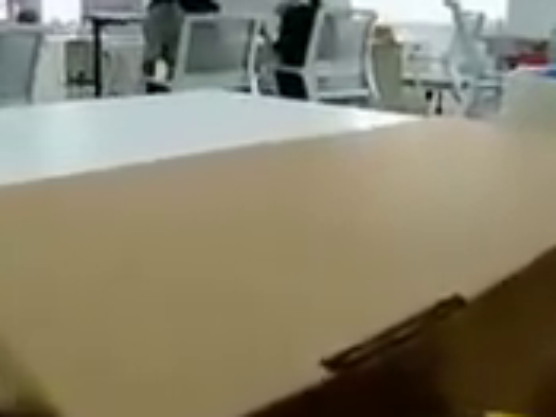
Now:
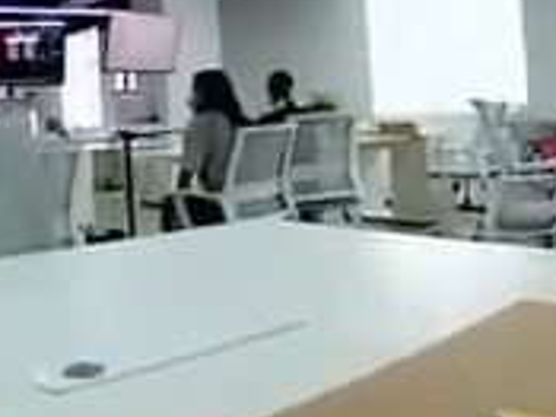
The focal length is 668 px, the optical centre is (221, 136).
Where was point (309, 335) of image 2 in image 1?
hidden
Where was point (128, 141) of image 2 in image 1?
[98, 29]
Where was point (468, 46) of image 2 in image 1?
out of view
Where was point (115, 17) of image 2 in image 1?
out of view
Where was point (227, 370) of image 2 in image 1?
hidden
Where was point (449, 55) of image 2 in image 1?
out of view
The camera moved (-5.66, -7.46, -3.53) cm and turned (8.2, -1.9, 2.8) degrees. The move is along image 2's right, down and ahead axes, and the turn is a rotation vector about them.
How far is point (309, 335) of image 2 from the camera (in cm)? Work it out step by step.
In image 1: hidden, so can't triangulate
Estimated depth ≈ 65.4 cm
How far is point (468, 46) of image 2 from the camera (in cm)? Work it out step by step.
In image 1: out of view, so can't triangulate
Estimated depth ≈ 519.0 cm
